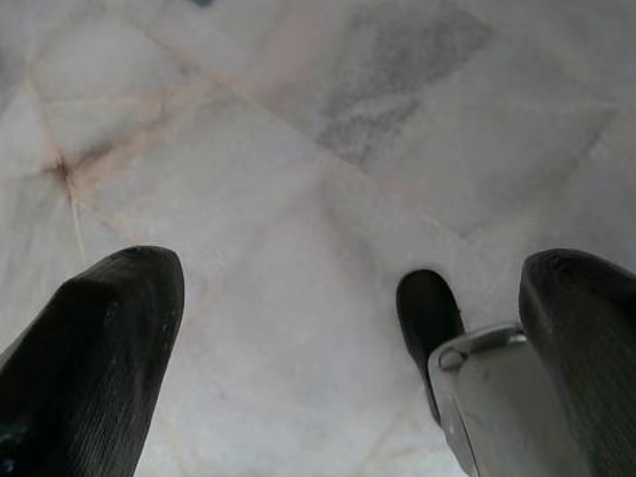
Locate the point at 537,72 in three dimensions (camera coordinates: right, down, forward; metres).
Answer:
(0.277, -0.209, 0.679)

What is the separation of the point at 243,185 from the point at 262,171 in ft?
0.10

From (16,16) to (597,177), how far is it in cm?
81.5

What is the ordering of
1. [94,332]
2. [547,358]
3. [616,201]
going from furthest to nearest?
1. [616,201]
2. [547,358]
3. [94,332]

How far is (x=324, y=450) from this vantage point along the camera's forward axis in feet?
2.18

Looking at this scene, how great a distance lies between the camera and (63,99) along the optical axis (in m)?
0.73

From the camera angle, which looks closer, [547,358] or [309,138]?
[547,358]

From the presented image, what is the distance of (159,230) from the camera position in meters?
0.71

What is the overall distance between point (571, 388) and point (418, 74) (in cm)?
65.5

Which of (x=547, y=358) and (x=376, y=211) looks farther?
(x=376, y=211)

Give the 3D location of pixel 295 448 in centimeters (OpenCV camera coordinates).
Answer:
(-2.7, 25.8, 66.8)

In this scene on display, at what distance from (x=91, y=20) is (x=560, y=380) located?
80.4 centimetres

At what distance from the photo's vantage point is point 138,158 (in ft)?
2.34

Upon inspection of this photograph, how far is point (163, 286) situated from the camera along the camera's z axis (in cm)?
9.1

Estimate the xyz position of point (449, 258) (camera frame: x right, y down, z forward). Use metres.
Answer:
(0.163, 0.026, 0.671)

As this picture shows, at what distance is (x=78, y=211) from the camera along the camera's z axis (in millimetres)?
719

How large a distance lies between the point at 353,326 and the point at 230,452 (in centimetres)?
21.8

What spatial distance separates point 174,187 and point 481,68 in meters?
0.42

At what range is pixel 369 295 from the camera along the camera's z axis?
26.55 inches

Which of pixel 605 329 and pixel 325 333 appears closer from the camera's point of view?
pixel 605 329

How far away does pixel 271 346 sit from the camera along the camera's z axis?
68.0cm

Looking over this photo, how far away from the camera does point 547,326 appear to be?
90 mm

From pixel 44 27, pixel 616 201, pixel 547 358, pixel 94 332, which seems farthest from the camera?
pixel 44 27
